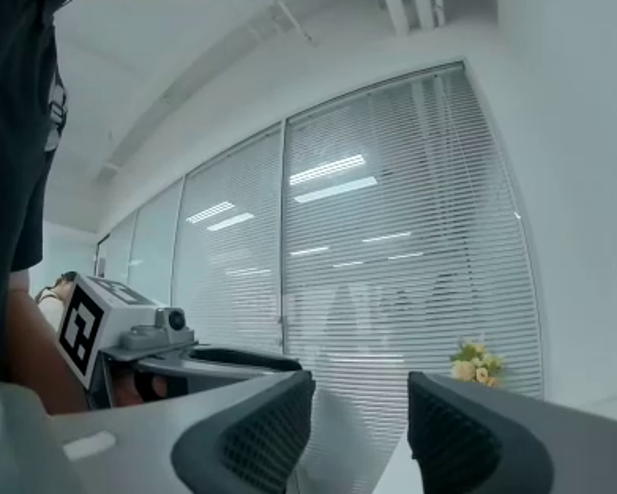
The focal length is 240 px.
Query: Check if point column 262, row 190 is closer to camera than point column 291, row 390.
1. Yes
2. No
Result: 2
Query: Check if point column 250, row 406 is closer to camera than point column 485, row 182.
1. No
2. Yes
Result: 2
Query: Check if point column 243, row 409 is closer to camera than point column 499, row 275.
1. Yes
2. No
Result: 1
Query: How much distance separates the camera from point column 269, row 81?
1. 109.8cm
2. 68.6cm
3. 175.8cm
Result: 3
Query: What distance is there between point column 250, row 406 and point column 499, row 275?
1. 95.6cm
2. 142.6cm
3. 317.1cm
4. 212.7cm
Result: 1
